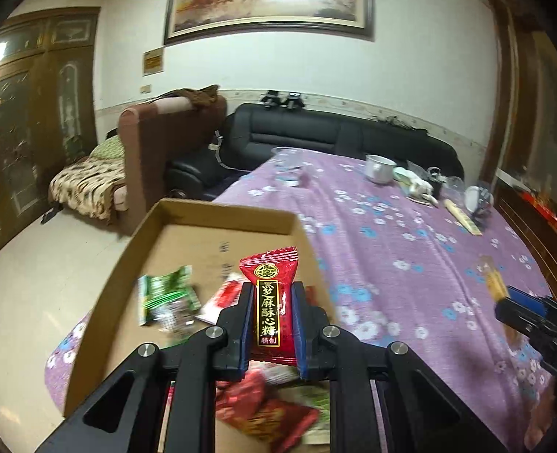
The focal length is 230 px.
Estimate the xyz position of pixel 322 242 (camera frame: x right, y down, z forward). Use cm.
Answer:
(6.6, 2.4, 33.4)

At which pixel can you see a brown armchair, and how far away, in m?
(166,143), 1.184 m

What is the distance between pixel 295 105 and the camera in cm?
154.8

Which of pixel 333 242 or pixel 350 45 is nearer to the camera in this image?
pixel 333 242

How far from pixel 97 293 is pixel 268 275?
1.420 meters

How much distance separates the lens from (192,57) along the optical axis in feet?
5.140

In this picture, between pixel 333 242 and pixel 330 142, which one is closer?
pixel 333 242

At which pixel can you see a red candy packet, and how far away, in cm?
(270, 294), 10.9 cm

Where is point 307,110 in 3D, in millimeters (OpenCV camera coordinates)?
(223, -873, 1539)

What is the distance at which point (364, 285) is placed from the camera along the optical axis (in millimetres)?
252

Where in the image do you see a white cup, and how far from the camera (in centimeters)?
(380,169), 55.2 centimeters

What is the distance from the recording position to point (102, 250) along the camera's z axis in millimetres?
1268

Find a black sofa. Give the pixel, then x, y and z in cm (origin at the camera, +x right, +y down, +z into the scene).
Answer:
(338,140), at (41.5, -59.7, 145.0)

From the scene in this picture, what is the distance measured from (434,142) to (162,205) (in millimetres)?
1800

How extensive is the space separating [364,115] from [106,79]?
3111mm

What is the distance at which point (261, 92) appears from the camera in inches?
64.82

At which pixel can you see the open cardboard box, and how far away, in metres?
(224,213), 0.314 metres

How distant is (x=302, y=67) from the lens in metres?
1.462

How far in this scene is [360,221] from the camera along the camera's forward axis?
396 mm

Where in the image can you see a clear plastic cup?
(288, 158)

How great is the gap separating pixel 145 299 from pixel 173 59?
7.884 feet

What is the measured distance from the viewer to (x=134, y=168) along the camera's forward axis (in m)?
1.083

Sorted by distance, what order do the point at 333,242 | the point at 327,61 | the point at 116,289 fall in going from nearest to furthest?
1. the point at 116,289
2. the point at 333,242
3. the point at 327,61
